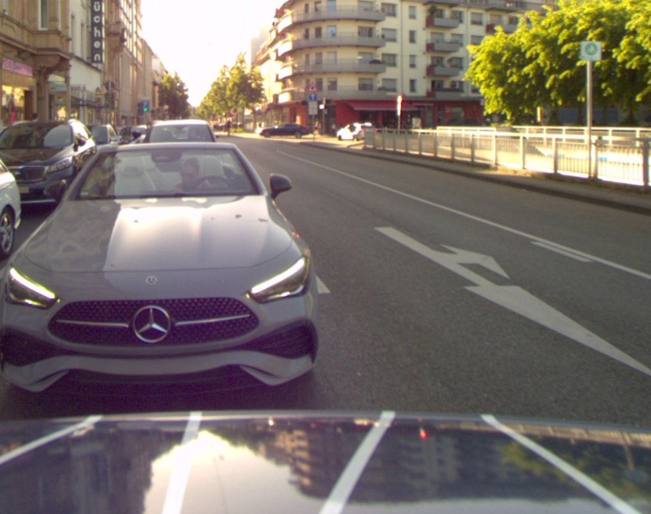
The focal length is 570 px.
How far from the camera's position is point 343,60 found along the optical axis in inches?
2360

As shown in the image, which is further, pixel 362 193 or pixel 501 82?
pixel 501 82

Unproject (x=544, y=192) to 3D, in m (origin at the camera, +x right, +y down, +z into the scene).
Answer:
(4.62, -1.51, 13.82)

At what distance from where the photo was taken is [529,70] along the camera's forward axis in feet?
104

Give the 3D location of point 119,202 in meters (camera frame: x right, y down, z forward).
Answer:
(-1.94, -0.46, 5.13)

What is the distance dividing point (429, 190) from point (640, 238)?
5.53m

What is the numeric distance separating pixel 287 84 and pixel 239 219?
2738 inches

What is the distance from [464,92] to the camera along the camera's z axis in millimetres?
71175

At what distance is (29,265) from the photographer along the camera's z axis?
10.6ft

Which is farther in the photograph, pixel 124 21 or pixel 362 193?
pixel 124 21

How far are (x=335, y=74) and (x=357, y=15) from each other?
6.53 metres

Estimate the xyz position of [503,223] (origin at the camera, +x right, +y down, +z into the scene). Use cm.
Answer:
(269, -60, 997)

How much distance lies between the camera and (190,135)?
37.5 ft

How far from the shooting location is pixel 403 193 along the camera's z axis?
1338cm

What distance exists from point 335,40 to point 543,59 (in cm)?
3151

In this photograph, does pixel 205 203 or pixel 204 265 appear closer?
pixel 204 265

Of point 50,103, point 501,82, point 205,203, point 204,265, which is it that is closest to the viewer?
point 204,265

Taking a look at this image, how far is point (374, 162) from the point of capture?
22780mm

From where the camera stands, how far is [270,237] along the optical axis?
3.94 metres

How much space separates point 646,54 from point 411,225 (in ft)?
76.4

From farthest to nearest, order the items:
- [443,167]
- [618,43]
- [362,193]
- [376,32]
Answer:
1. [376,32]
2. [618,43]
3. [443,167]
4. [362,193]

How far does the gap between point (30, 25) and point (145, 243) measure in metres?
21.6

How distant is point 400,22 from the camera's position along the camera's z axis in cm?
6319
